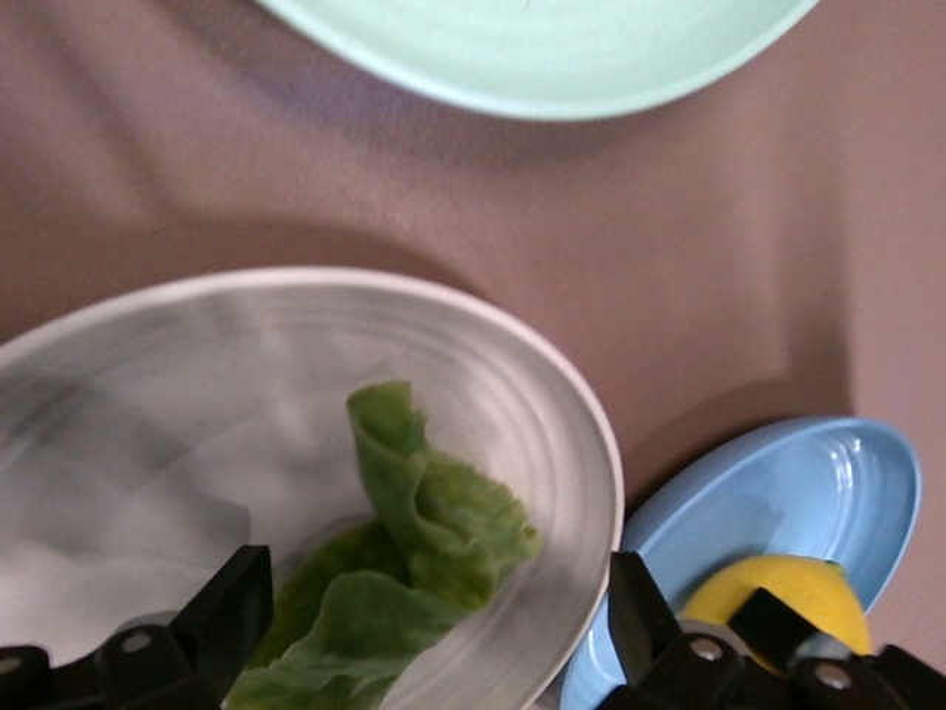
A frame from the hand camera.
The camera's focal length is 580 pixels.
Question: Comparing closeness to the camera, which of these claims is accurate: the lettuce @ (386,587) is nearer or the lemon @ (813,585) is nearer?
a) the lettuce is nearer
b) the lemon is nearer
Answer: a)

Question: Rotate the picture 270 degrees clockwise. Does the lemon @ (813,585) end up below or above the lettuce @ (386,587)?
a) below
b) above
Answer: b)

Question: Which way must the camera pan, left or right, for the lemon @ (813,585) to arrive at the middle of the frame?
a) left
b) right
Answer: b)

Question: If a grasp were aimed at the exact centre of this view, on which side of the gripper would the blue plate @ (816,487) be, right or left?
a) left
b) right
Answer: b)

